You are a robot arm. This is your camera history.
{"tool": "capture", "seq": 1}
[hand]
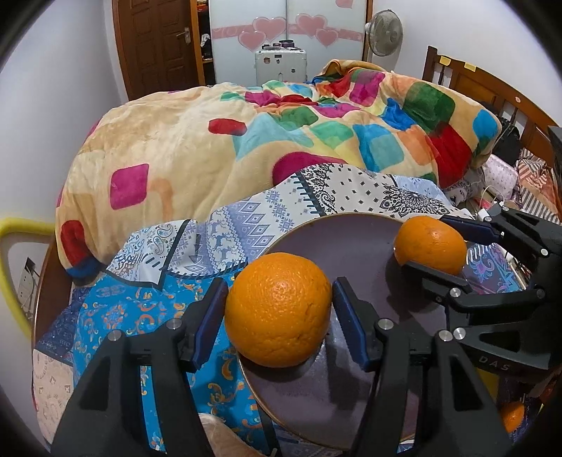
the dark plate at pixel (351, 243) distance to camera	18.4 cm
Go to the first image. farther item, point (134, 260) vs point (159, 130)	point (159, 130)
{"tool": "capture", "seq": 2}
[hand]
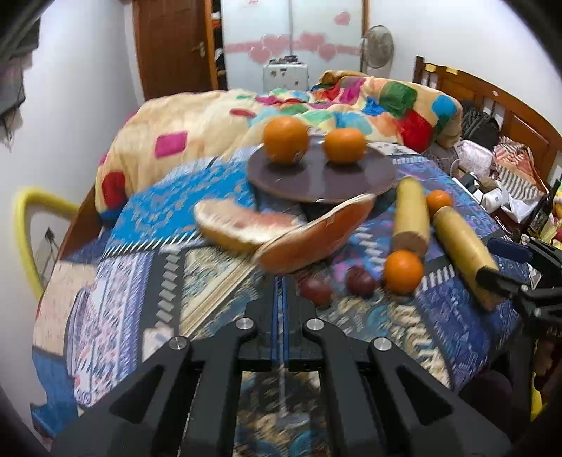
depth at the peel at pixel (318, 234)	15.2 cm
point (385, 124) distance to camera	55.0 cm
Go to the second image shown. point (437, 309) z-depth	12.9 cm
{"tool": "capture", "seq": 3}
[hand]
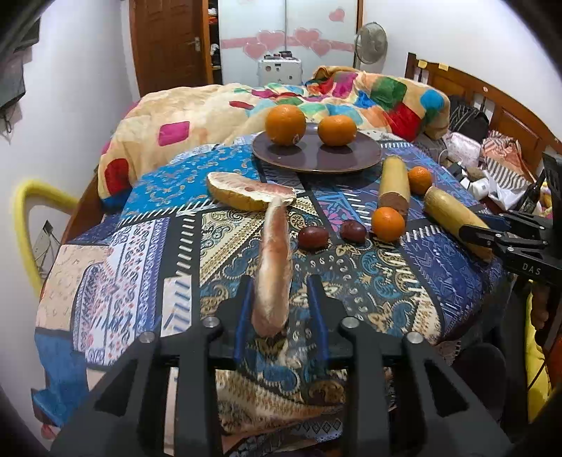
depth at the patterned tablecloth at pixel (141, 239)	19.7 cm
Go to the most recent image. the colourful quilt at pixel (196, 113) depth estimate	54.2 cm
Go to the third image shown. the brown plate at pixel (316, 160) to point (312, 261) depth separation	11.5 cm
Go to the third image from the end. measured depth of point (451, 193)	46.1 cm
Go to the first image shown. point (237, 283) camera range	10.4 cm
